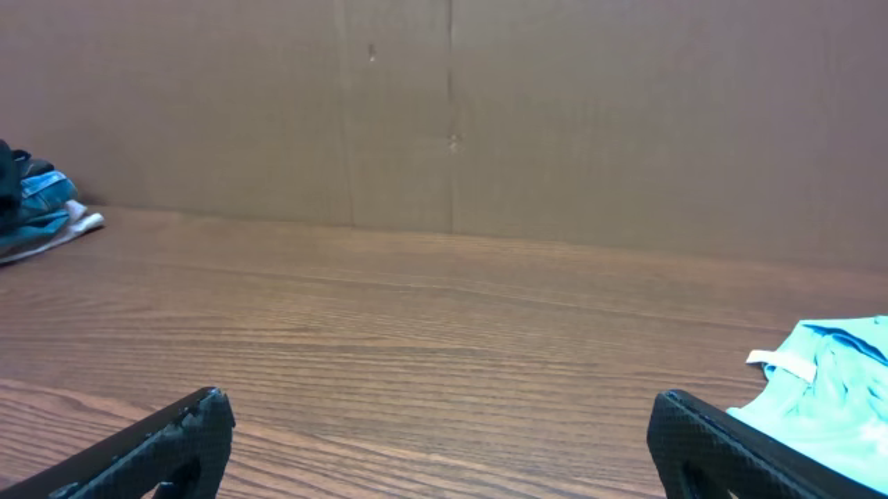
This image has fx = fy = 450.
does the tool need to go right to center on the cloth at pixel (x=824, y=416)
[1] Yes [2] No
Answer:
1
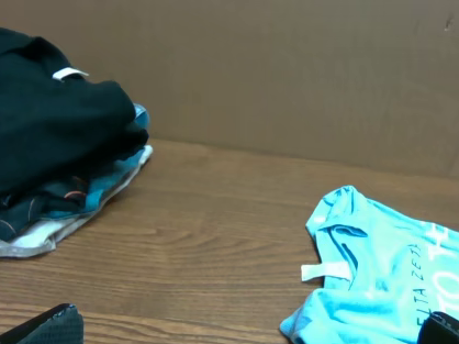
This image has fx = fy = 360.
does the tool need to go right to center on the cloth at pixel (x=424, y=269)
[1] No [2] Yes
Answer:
2
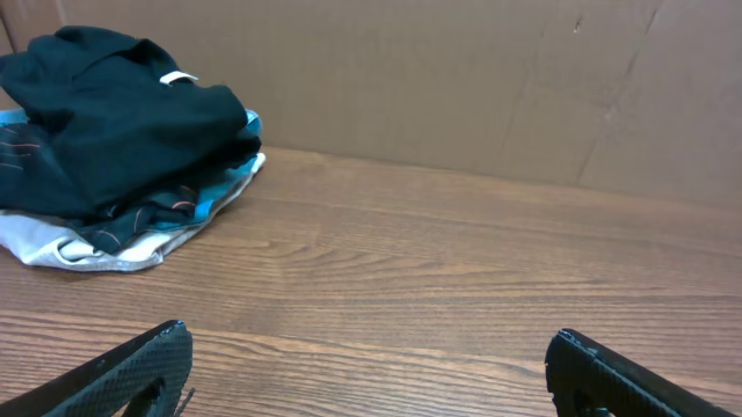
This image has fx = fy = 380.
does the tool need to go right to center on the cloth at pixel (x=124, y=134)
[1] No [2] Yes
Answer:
1
